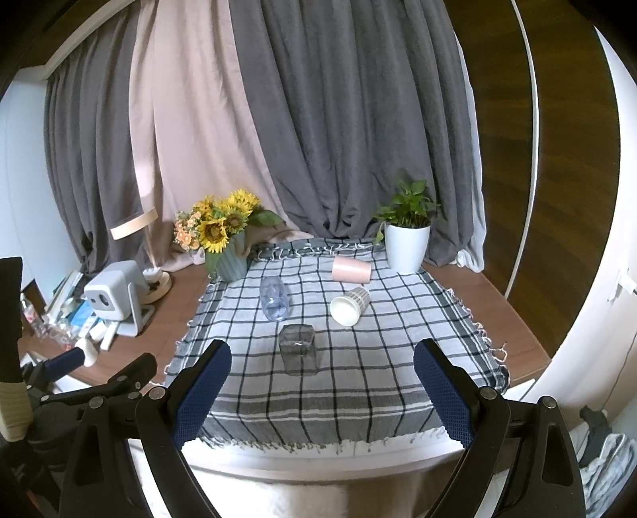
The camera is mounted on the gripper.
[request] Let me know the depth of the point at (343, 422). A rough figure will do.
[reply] It's 0.33 m away.
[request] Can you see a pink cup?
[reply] Yes
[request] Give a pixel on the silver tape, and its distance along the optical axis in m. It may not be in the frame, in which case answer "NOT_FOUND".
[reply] NOT_FOUND
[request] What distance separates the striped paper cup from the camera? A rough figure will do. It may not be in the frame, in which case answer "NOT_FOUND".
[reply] The depth is 0.52 m.
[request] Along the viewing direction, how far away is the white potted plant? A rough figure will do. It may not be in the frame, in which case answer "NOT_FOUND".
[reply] Roughly 0.64 m.
